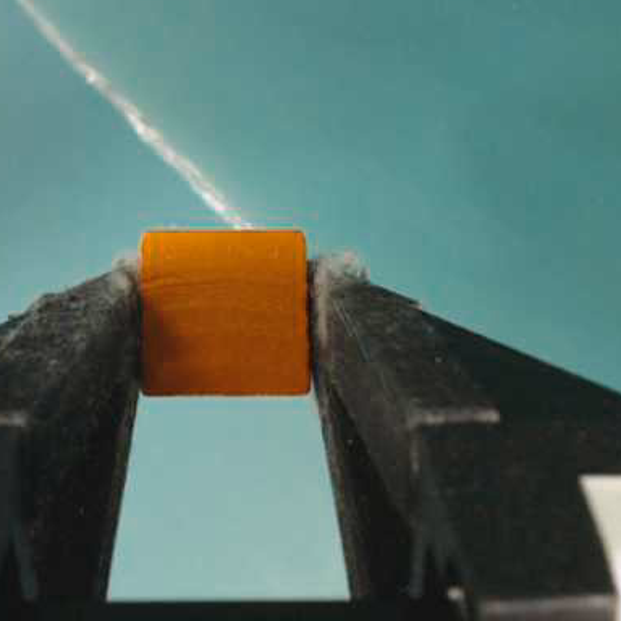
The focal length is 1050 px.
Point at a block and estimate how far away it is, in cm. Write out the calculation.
Location: (227, 311)
Edge pixels: (141, 312), (309, 312)
Span in pixels = 309 − 141 = 168 px
True span ≈ 2.3 cm
Distance = focal length × true span / span in pixels = 1050 × 2.3 / 168 = 14.4 cm
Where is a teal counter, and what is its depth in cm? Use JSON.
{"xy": [500, 39], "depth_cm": 31.7}
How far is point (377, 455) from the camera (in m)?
0.11
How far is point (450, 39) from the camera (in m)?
0.32
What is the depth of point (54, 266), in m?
0.34
